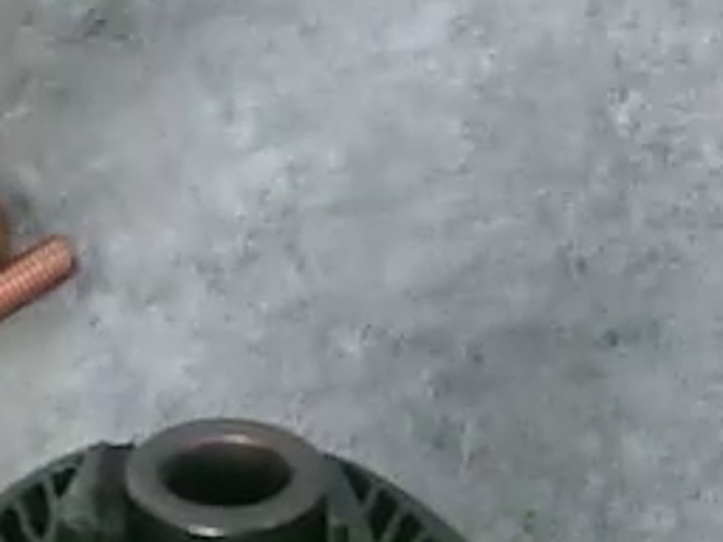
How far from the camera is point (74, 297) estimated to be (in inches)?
10.15

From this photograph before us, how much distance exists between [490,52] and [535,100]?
1.5 centimetres

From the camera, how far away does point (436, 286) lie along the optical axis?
0.257 metres

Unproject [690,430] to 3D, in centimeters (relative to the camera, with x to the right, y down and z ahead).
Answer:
(6.0, 2.9, 24.3)

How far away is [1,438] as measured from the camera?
0.805 feet

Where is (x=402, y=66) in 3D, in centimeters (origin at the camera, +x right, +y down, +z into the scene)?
(0.9, -4.4, 28.0)

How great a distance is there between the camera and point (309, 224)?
0.864 feet

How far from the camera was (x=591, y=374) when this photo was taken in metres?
0.248

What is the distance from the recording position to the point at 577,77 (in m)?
0.277

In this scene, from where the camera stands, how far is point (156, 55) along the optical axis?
283mm

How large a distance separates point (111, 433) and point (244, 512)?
131 millimetres

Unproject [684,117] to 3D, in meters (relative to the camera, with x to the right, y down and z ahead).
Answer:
(0.067, -0.032, 0.272)

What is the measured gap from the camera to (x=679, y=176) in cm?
26.6

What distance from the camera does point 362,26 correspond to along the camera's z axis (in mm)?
284
